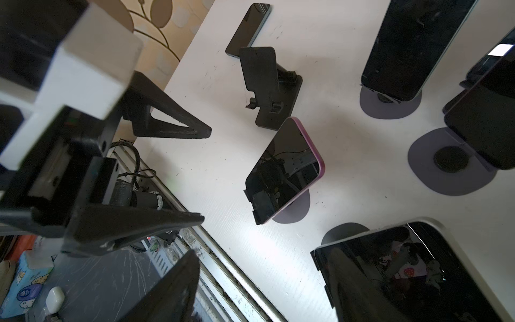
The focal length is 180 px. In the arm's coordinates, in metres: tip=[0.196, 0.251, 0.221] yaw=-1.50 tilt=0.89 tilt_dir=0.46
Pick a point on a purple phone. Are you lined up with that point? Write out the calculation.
Purple phone: pixel (290, 167)
Where the gripper would land if lowered straight down: (320, 237)
Gap right in the image ≈ -0.008 m
Gap up in the image ≈ 0.073 m
Image right, in the arm's axes = (cos(yaw), sin(yaw)) = (cos(-1.50), sin(-1.50)) = (0.071, -0.997)
Image up, in the arm's axes = (-sin(yaw), cos(yaw)) = (0.997, 0.071)
Move = gap right × image right + gap up × image up = -0.008 × (0.071, -0.997) + 0.073 × (0.997, 0.071) = (0.072, 0.013) m
Target = tip + move = (0.196, 0.251) + (0.072, 0.013) = (0.268, 0.264) m
Length of the move = √(0.072² + 0.013²) = 0.073 m
Lined up (within 0.02 m)? 0.073 ≥ 0.02, so no
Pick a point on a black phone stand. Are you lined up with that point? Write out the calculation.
Black phone stand: pixel (274, 84)
Where the gripper would land if lowered straight down: (320, 237)
Gap right in the image ≈ -0.039 m
Gap up in the image ≈ 0.215 m
Image right, in the arm's axes = (cos(yaw), sin(yaw)) = (cos(-1.50), sin(-1.50)) = (0.071, -0.997)
Image up, in the arm's axes = (-sin(yaw), cos(yaw)) = (0.997, 0.071)
Move = gap right × image right + gap up × image up = -0.039 × (0.071, -0.997) + 0.215 × (0.997, 0.071) = (0.212, 0.054) m
Target = tip + move = (0.196, 0.251) + (0.212, 0.054) = (0.408, 0.305) m
Length of the move = √(0.212² + 0.054²) = 0.219 m
Lined up (within 0.02 m)? 0.219 ≥ 0.02, so no
